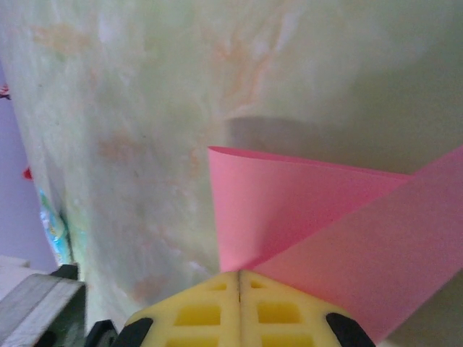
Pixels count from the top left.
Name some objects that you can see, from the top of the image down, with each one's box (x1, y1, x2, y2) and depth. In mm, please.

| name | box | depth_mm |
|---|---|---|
| red object | [0, 84, 11, 100] | 576 |
| red object | [22, 167, 33, 180] | 597 |
| blue plastic packet | [40, 189, 73, 265] | 370 |

